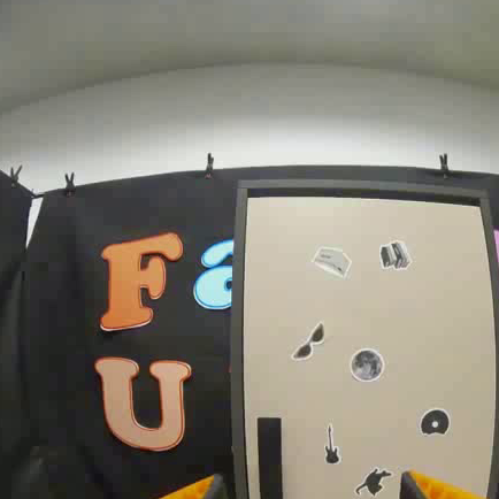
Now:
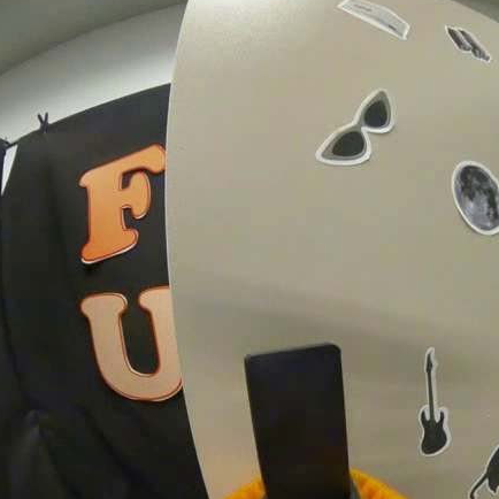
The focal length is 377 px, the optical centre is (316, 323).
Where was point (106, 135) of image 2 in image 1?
[127, 211]
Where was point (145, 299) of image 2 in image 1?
[155, 368]
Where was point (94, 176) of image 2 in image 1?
[116, 251]
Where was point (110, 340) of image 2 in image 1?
[120, 397]
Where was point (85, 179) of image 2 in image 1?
[107, 252]
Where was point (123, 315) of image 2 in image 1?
[134, 378]
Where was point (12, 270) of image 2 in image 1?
[32, 320]
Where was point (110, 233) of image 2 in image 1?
[128, 308]
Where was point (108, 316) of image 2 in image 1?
[120, 377]
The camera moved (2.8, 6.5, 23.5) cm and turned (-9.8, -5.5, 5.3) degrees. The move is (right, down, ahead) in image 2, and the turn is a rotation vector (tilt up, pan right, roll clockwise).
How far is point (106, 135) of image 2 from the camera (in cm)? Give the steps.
In image 1: (127, 211)
Lens distortion: too large to triangulate
Depth by eye ~ 76.4 cm
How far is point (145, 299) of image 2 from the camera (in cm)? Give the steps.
In image 1: (155, 368)
Lens distortion: too large to triangulate
Depth by eye ~ 73.5 cm
